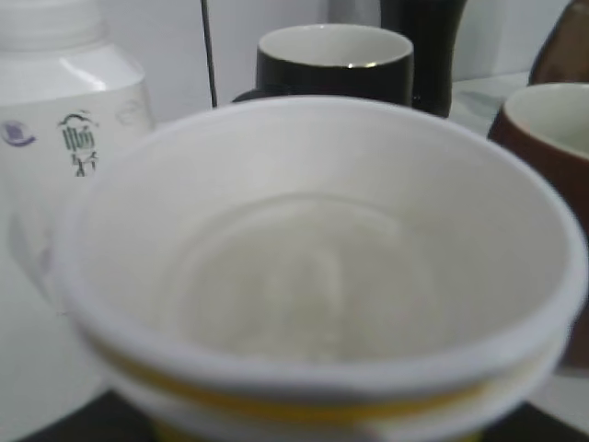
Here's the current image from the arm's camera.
Weighing the spot at pixel <356, 88> against the spot at pixel <510, 91> for camera distance, the nearer is the spot at pixel <356, 88>.
The distance from the camera to the spot at pixel <347, 80> is 20 centimetres.
Taking depth into account, the spot at pixel <356, 88> and the spot at pixel <31, 81> are 13 centimetres apart.
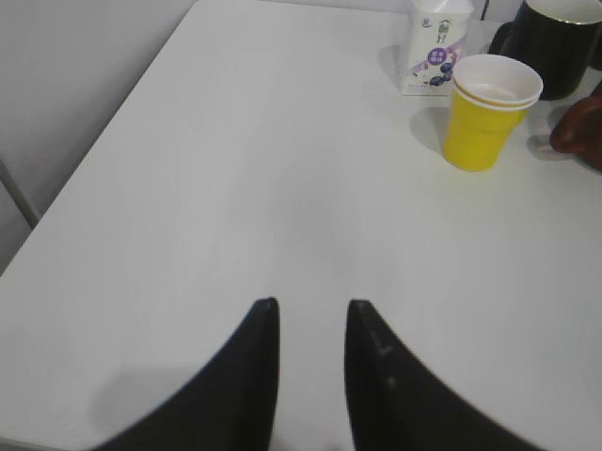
Weighing the spot at pixel <428, 355> against the spot at pixel <524, 186> for camera distance, the nearer is the spot at pixel <428, 355>.
The distance from the camera to the spot at pixel <84, 428> is 27 centimetres.
Taking depth into account, the spot at pixel <84, 428> and the spot at pixel <546, 412> are 27 centimetres apart.
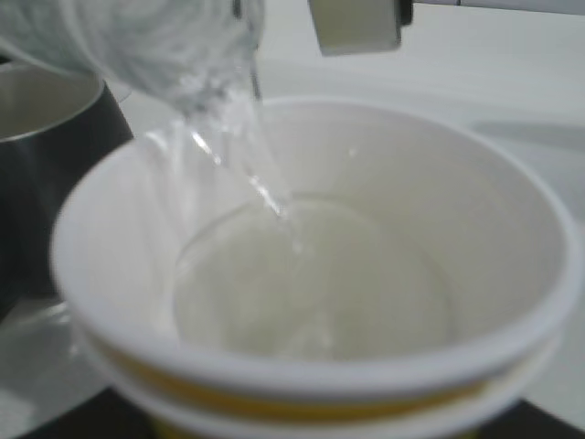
Weighing the spot at pixel <45, 326> against the spot at pixel <575, 168> for camera distance, the nearer is the spot at pixel <45, 326>.
The distance from the camera to the spot at pixel <91, 92> is 21 centimetres.
Taking depth into account, the spot at pixel <27, 307> and the spot at pixel <91, 92> are 10 centimetres apart.
